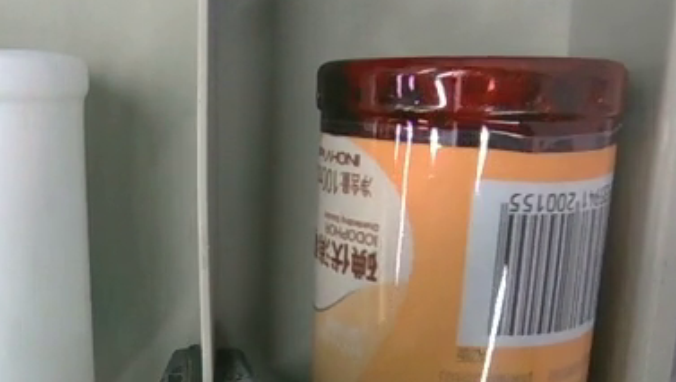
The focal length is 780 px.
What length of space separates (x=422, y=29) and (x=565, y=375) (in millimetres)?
71

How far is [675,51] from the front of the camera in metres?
0.132

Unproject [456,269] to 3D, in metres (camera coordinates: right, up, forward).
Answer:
(0.017, -0.012, 0.115)

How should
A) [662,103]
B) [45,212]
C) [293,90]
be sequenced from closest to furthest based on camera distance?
[45,212]
[662,103]
[293,90]

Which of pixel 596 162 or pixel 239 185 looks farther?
pixel 239 185

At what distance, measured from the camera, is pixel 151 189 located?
0.501ft

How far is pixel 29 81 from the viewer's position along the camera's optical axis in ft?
0.341

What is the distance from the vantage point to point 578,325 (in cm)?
12.4

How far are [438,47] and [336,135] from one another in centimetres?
4.6

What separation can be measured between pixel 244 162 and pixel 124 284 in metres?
0.035

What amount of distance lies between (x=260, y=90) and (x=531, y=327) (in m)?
0.068

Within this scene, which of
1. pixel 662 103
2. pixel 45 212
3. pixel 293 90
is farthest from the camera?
pixel 293 90

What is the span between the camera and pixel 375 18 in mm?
156

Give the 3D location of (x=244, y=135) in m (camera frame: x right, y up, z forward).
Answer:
(-0.018, 0.011, 0.151)

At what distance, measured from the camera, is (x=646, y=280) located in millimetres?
132

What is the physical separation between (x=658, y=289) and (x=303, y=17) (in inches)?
3.10

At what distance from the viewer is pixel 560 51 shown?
16.1cm

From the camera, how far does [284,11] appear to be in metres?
0.153

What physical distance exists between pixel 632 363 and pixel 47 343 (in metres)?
0.095

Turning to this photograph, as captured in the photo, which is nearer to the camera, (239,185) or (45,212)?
(45,212)

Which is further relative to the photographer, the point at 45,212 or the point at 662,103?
the point at 662,103

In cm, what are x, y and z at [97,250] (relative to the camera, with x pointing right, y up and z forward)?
(-4.9, -1.2, 15.3)

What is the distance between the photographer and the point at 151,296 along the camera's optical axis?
15.3cm
